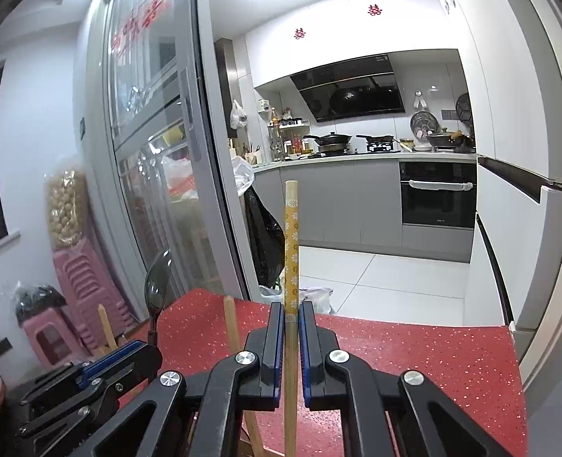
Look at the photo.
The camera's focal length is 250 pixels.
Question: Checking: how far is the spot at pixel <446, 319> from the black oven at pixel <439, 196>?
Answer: It's about 3 feet.

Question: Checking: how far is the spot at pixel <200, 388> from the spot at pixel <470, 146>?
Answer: It's about 6 feet.

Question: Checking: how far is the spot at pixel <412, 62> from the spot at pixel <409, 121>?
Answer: It's about 2 feet.

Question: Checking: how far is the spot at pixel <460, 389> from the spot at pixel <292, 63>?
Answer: It's about 8 feet.

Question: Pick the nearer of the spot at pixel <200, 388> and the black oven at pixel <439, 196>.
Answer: That would be the spot at pixel <200, 388>.

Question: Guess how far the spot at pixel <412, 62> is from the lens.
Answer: The spot at pixel <412, 62> sits about 5 feet away.

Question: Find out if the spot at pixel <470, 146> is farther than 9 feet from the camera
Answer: No.

